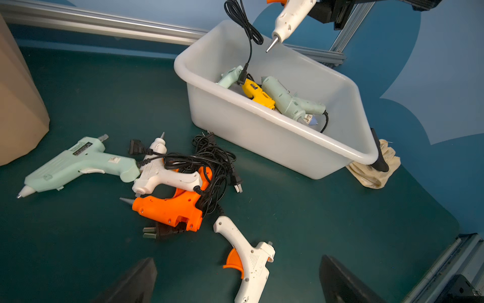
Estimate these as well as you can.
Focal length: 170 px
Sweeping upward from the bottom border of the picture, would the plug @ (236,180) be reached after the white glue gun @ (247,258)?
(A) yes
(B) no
(A) yes
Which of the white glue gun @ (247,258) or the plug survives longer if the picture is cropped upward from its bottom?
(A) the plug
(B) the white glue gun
(A) the plug
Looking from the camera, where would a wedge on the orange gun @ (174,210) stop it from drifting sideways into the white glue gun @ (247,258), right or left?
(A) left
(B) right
(B) right
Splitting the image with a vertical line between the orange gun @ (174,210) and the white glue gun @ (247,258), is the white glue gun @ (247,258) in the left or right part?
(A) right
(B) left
(A) right
